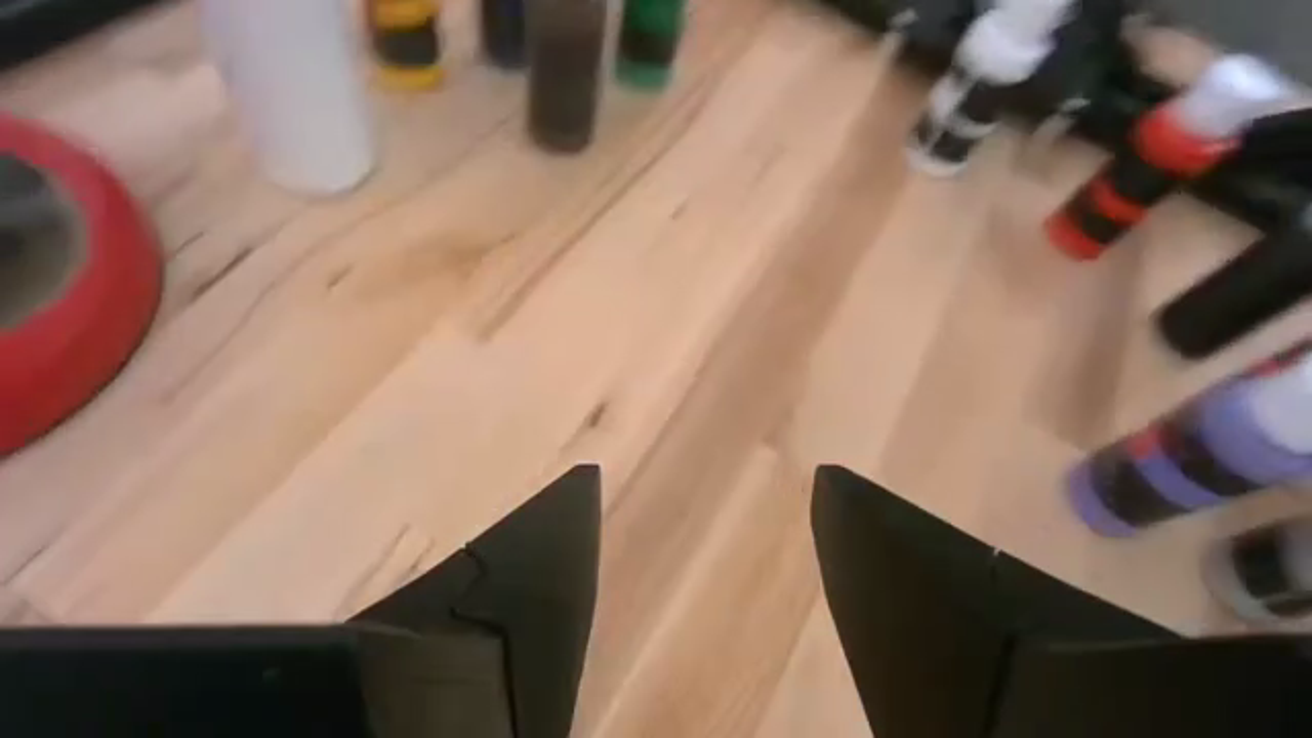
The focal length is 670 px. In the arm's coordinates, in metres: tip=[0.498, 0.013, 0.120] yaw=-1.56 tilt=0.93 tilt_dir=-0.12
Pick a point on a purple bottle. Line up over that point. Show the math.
Purple bottle: at (1222, 449)
Spot straight below the gripper: (628, 642)
Offset right in the picture ≈ 0.184 m
Offset up in the picture ≈ 0.051 m
Picture right, in the arm's axes = (cos(yaw), sin(yaw)) = (cos(-1.56), sin(-1.56)) = (0.011, -1.000)
Picture up, in the arm's axes = (-sin(yaw), cos(yaw)) = (1.000, 0.011)
Move = offset right × picture right + offset up × picture up = 0.184 × (0.011, -1.000) + 0.051 × (1.000, 0.011) = (0.053, -0.183) m
Target = tip + move = (0.498, 0.013) + (0.053, -0.183) = (0.551, -0.170) m
Distance to move = √(0.053² + (-0.183)²) = 0.191 m
Lined up already (within 0.02 m)? 0.191 ≥ 0.02, so no
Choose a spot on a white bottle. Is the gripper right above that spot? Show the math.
White bottle: at (279, 39)
Spot straight below the gripper: (628, 642)
Offset right in the picture ≈ -0.133 m
Offset up in the picture ≈ 0.173 m
Picture right, in the arm's axes = (cos(yaw), sin(yaw)) = (cos(-1.56), sin(-1.56)) = (0.011, -1.000)
Picture up, in the arm's axes = (-sin(yaw), cos(yaw)) = (1.000, 0.011)
Move = offset right × picture right + offset up × picture up = -0.133 × (0.011, -1.000) + 0.173 × (1.000, 0.011) = (0.172, 0.135) m
Target = tip + move = (0.498, 0.013) + (0.172, 0.135) = (0.670, 0.148) m
Distance to move = √(0.172² + 0.135²) = 0.219 m
Lined up (within 0.02 m)? 0.219 ≥ 0.02, so no
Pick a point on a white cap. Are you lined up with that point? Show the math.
White cap: at (1241, 89)
Spot straight below the gripper: (628, 642)
Offset right in the picture ≈ 0.231 m
Offset up in the picture ≈ 0.198 m
Picture right, in the arm's axes = (cos(yaw), sin(yaw)) = (cos(-1.56), sin(-1.56)) = (0.011, -1.000)
Picture up, in the arm's axes = (-sin(yaw), cos(yaw)) = (1.000, 0.011)
Move = offset right × picture right + offset up × picture up = 0.231 × (0.011, -1.000) + 0.198 × (1.000, 0.011) = (0.201, -0.229) m
Target = tip + move = (0.498, 0.013) + (0.201, -0.229) = (0.699, -0.216) m
Distance to move = √(0.201² + (-0.229)²) = 0.305 m
Lined up (within 0.02 m)? 0.305 ≥ 0.02, so no
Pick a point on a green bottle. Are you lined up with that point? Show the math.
Green bottle: at (663, 33)
Spot straight below the gripper: (628, 642)
Offset right in the picture ≈ 0.005 m
Offset up in the picture ≈ 0.274 m
Picture right, in the arm's axes = (cos(yaw), sin(yaw)) = (cos(-1.56), sin(-1.56)) = (0.011, -1.000)
Picture up, in the arm's axes = (-sin(yaw), cos(yaw)) = (1.000, 0.011)
Move = offset right × picture right + offset up × picture up = 0.005 × (0.011, -1.000) + 0.274 × (1.000, 0.011) = (0.274, -0.002) m
Target = tip + move = (0.498, 0.013) + (0.274, -0.002) = (0.772, 0.011) m
Distance to move = √(0.274² + (-0.002)²) = 0.274 m
Lined up (within 0.02 m)? 0.274 ≥ 0.02, so no
